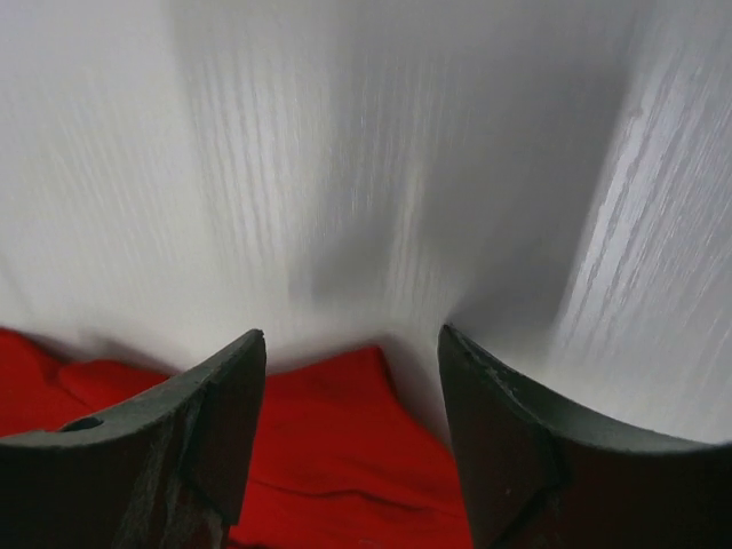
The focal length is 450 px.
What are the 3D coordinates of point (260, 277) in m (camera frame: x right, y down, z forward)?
(-0.038, 0.000, 0.161)

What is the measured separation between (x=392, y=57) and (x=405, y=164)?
0.027 meters

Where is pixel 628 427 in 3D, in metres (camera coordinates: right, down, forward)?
(0.044, 0.025, 0.075)

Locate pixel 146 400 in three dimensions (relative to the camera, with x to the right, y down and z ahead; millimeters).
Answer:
(-42, 24, 86)

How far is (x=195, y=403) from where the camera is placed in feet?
0.281

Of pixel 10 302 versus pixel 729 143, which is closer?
pixel 729 143

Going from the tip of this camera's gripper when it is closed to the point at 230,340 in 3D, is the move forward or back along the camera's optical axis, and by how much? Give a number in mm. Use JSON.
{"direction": "forward", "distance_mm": 35}

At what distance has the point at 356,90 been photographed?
117 millimetres

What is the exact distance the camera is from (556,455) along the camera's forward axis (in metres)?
0.064

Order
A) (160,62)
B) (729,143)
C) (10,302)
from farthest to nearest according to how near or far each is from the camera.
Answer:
(10,302)
(160,62)
(729,143)

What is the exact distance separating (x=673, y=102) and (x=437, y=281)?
0.242 ft

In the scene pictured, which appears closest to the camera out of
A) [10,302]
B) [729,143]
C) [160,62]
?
[729,143]

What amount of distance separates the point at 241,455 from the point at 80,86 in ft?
0.414

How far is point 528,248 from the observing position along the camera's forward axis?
12.5 cm

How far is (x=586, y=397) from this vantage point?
0.145 m

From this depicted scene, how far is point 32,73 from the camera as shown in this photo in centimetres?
14.6

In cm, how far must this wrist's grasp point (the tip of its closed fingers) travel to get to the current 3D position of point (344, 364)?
2.2

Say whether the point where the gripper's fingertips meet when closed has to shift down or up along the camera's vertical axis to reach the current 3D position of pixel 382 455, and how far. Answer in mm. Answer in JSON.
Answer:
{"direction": "down", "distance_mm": 53}

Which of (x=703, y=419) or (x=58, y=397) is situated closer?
(x=703, y=419)

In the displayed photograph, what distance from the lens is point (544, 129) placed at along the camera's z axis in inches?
4.27

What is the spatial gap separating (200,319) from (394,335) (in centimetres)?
8.2

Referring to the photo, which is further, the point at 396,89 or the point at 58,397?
the point at 58,397

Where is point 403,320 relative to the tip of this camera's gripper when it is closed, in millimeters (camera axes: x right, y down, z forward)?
(16, -6, 3)

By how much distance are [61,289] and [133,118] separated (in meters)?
0.105

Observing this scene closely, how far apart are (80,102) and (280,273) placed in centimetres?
8.6

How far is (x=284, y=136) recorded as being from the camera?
0.427ft

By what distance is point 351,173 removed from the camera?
13.0cm
